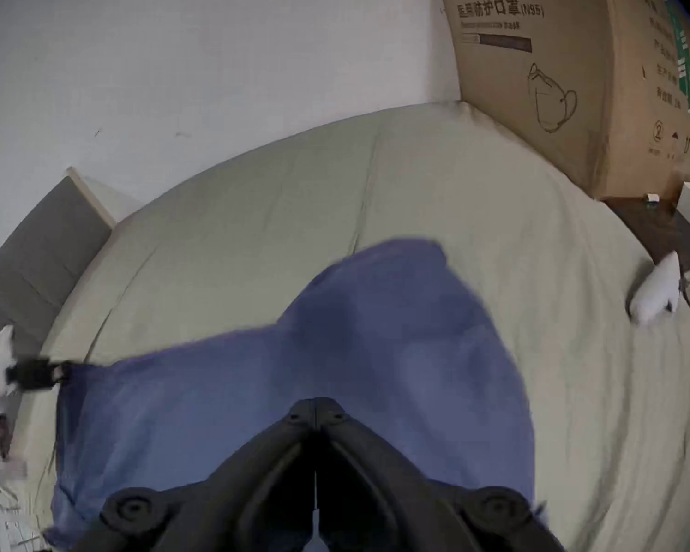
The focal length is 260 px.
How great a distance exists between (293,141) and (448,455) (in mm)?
801

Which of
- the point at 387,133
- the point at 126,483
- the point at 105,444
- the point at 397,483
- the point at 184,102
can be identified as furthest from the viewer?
the point at 184,102

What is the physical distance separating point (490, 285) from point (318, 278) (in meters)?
0.193

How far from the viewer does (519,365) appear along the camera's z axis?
0.186 m

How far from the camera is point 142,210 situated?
829 mm

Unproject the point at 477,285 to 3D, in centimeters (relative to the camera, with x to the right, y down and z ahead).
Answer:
(13.6, 0.7, 25.0)

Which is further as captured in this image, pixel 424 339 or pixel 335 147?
pixel 335 147

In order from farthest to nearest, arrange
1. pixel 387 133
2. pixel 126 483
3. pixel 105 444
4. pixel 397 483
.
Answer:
pixel 387 133
pixel 105 444
pixel 126 483
pixel 397 483

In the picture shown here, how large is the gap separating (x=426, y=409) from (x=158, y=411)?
29.1cm

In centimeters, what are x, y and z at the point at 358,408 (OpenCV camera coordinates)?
(1.3, 10.5, 19.2)

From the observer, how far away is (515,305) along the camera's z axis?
8.80 inches

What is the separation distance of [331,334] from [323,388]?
0.176 ft

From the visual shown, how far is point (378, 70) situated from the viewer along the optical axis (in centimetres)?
67.1

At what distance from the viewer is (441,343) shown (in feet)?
0.703

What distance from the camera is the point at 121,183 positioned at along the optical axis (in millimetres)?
828

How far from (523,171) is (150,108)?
1113 mm

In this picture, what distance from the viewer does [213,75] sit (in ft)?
2.025

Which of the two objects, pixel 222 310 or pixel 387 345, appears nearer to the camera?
pixel 387 345

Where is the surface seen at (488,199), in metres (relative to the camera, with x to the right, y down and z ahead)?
(0.206, -0.110, 0.333)

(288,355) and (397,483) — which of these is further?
(288,355)

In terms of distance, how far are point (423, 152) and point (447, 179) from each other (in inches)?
4.59

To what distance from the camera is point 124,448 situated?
0.191 metres

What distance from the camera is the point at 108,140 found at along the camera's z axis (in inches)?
26.45
